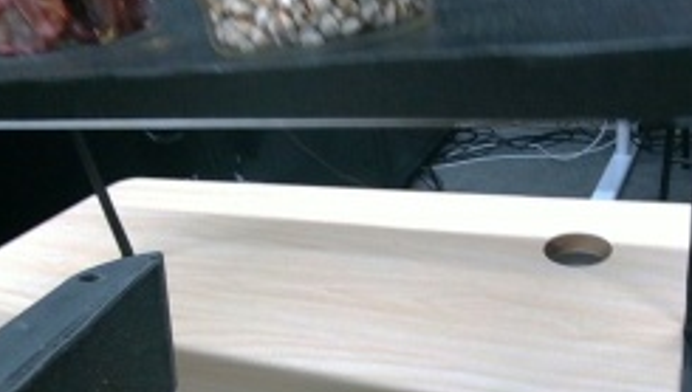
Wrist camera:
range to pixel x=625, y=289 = 39.2 centimeters.
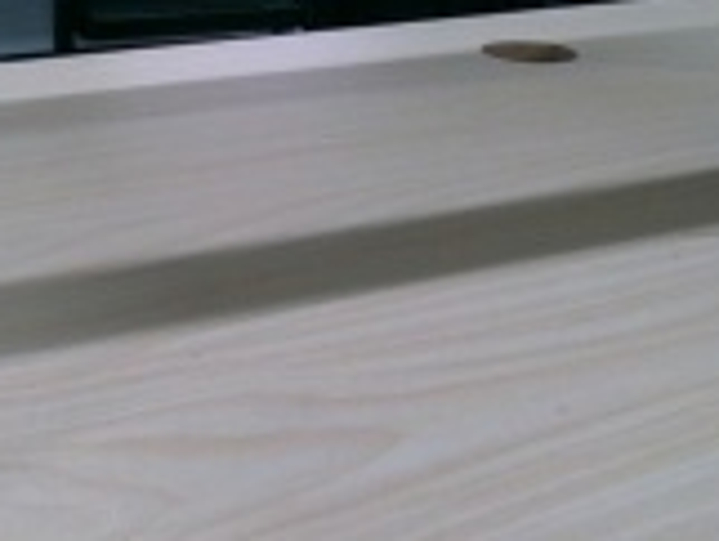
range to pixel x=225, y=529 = 19.1 centimeters.
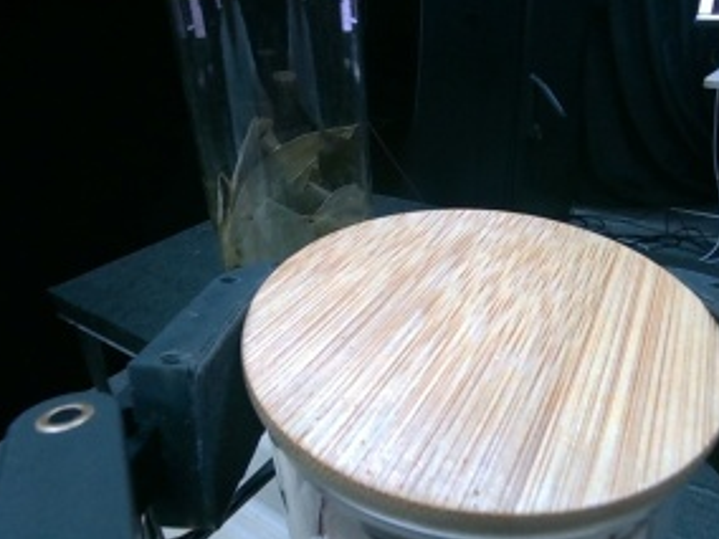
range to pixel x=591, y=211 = 226.7 centimeters.
